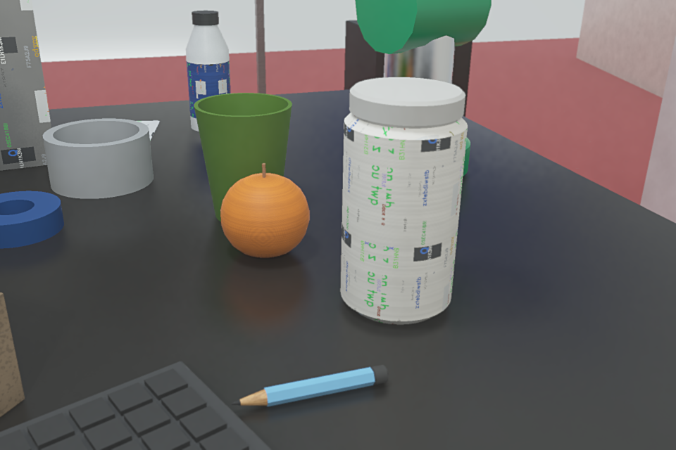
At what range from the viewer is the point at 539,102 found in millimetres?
3975

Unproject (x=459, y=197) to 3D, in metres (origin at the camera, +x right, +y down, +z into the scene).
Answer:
(0.073, -0.017, 0.416)

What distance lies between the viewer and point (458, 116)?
1.283 ft

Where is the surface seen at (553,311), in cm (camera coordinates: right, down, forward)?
(14.0, 5.7, 45.0)

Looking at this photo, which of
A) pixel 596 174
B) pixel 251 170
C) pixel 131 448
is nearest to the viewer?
pixel 131 448

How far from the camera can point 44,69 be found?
15.029ft

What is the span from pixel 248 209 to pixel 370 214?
0.368ft

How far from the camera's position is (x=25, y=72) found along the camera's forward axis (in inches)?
25.72

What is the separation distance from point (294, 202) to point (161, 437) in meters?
0.217

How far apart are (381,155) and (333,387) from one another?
0.129 m

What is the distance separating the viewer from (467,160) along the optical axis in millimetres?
675

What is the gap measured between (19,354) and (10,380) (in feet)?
0.171

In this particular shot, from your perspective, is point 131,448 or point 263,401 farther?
point 263,401

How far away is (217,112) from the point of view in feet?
1.898

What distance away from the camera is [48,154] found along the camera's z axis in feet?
2.013

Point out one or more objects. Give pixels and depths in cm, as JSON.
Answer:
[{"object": "pencil", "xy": [317, 387], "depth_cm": 36.2}, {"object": "jar", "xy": [401, 197], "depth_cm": 39.2}]

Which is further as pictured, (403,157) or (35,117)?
(35,117)

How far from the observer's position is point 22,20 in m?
0.636
